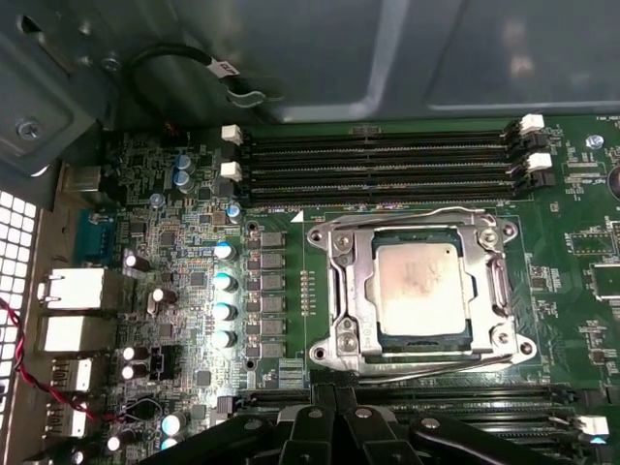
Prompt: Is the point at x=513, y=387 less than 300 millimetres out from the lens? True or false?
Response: true

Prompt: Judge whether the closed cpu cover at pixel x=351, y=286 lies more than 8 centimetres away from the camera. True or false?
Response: true

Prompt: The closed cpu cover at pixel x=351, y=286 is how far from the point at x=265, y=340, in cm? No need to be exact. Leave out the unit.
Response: 5

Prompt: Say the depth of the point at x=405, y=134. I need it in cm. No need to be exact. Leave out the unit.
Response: 20

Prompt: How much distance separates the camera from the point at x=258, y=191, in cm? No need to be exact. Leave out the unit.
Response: 19

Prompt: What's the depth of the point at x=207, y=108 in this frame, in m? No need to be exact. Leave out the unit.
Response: 0.19

